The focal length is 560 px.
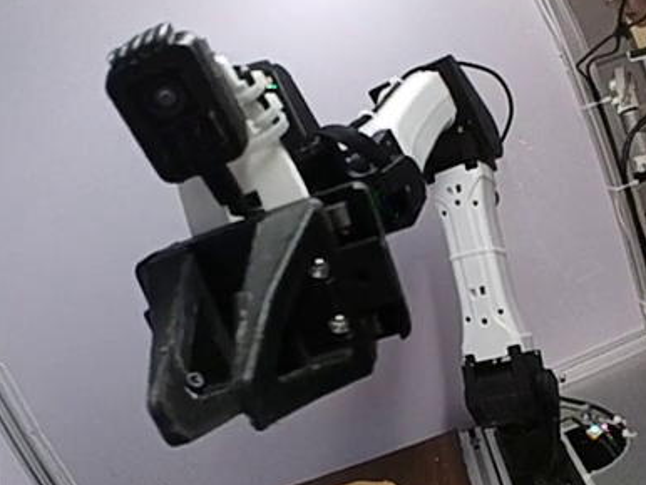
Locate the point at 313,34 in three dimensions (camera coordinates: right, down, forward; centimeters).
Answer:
(-1.3, -27.3, 70.5)

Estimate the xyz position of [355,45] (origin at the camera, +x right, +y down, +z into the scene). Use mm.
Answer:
(41, -256, 703)

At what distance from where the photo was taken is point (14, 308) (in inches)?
32.32

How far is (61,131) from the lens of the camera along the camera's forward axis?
0.763 meters

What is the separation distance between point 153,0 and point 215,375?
68.3cm

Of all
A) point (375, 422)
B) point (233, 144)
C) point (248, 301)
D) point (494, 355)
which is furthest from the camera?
point (375, 422)

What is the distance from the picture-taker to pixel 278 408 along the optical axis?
159mm

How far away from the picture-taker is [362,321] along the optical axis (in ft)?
0.674

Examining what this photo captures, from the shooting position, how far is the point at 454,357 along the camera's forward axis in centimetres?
72.9

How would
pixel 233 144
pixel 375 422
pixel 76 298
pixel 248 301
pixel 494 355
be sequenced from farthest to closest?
pixel 76 298, pixel 375 422, pixel 494 355, pixel 233 144, pixel 248 301

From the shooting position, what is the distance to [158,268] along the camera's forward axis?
7.84 inches

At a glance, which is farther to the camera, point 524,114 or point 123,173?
point 123,173

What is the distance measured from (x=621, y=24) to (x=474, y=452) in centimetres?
54.7

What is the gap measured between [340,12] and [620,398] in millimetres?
596

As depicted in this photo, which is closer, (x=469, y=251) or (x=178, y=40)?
(x=178, y=40)

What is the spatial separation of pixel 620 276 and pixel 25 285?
35.11 inches

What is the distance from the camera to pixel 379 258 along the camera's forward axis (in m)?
0.205

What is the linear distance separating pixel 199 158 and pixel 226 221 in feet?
0.124

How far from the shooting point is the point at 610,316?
0.721 meters

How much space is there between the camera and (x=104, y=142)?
759 mm

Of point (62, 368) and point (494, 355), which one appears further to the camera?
point (62, 368)

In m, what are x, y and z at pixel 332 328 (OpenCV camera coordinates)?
(0.003, 0.030, 0.193)

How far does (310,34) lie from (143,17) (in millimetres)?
237
